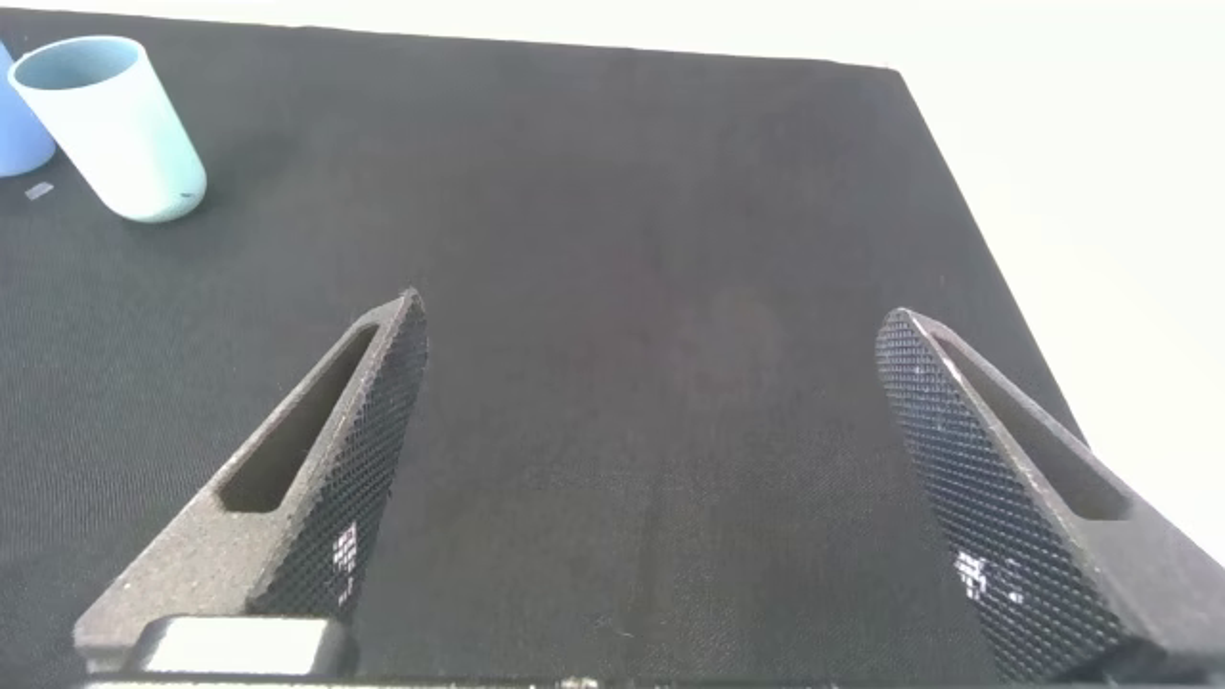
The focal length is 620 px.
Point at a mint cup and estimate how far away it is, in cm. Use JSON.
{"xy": [111, 129], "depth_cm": 37.8}
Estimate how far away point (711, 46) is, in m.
0.648
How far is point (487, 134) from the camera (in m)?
0.526
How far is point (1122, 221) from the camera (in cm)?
50.5
